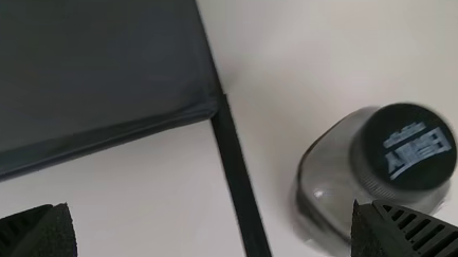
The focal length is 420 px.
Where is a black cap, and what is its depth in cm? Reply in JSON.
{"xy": [405, 145], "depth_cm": 16.2}
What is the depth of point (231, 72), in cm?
35.3
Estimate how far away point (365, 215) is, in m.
0.107
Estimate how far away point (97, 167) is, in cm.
33.5
